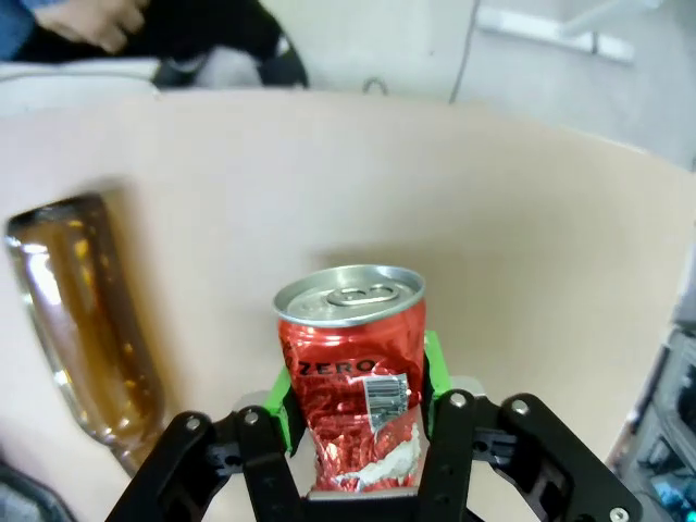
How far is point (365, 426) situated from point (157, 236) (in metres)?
0.130

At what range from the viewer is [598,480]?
0.068 metres

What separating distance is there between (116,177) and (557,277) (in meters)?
0.214

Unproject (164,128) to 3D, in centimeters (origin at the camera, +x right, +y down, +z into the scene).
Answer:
(-8.3, -6.3, 15.8)

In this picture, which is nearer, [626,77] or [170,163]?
[170,163]

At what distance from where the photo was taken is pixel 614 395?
0.181 metres

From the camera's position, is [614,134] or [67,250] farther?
[614,134]

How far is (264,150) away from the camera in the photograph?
6.24 inches

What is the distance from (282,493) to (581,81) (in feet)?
3.864

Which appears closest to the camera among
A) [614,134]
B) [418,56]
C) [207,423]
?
[207,423]

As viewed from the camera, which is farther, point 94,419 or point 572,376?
point 572,376

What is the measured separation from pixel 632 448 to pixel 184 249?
160.8 centimetres

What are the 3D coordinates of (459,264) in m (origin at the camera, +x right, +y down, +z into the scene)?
(0.048, -0.002, 0.167)

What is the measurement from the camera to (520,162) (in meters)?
0.151

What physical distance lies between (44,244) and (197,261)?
73 millimetres

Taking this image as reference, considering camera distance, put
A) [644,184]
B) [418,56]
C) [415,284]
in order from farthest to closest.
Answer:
[418,56] > [644,184] > [415,284]

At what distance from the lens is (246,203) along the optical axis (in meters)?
0.166

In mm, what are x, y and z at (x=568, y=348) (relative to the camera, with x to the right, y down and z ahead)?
(110, 40, 175)

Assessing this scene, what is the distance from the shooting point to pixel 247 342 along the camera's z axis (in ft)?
0.616

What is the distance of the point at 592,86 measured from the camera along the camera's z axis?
87.8cm

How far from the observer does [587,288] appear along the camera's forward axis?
0.539ft

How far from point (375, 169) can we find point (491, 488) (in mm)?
198

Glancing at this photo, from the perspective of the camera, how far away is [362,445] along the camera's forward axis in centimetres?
11.9
